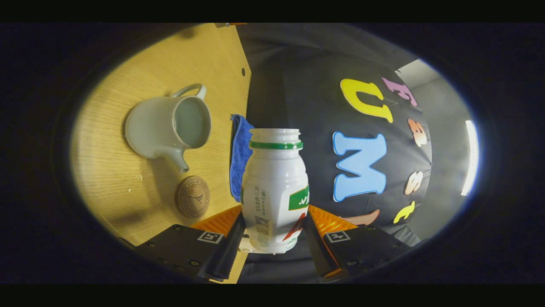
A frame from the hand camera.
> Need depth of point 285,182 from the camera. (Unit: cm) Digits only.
9.4
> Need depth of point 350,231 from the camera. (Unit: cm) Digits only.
7.5
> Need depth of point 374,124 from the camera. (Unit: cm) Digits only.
48.2
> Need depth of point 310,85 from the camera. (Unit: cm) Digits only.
50.1
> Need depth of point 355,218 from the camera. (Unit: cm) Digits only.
51.4
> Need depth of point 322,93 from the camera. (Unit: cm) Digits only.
50.0
